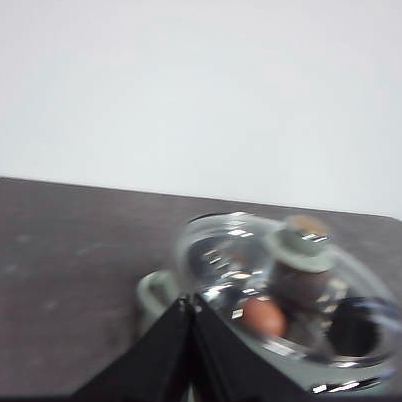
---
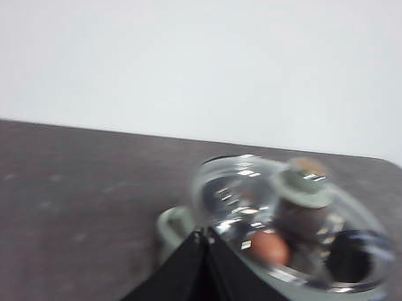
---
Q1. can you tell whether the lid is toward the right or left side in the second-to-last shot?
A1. right

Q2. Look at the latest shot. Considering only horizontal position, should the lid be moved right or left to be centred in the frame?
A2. left

